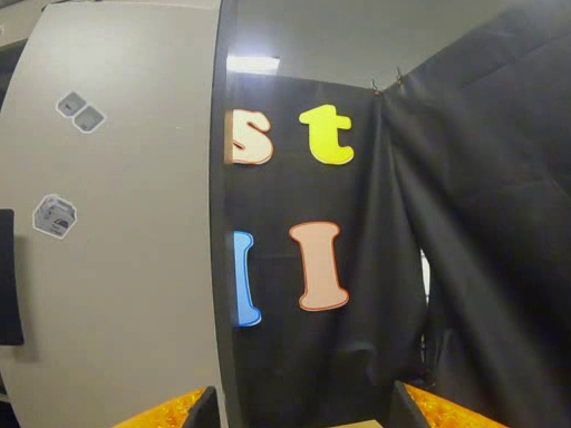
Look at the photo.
depth of the spot at pixel x=328, y=90
Round it.
134 cm
How far away does the spot at pixel x=310, y=97 sit from the point where this was shot? Round it.
131 cm
Measured from the camera, is the spot at pixel x=223, y=87 farther than the spot at pixel x=273, y=93? Reply YES or NO.
NO
Is the spot at pixel x=408, y=103 out past 300 cm from the camera? Reply YES or NO.
NO
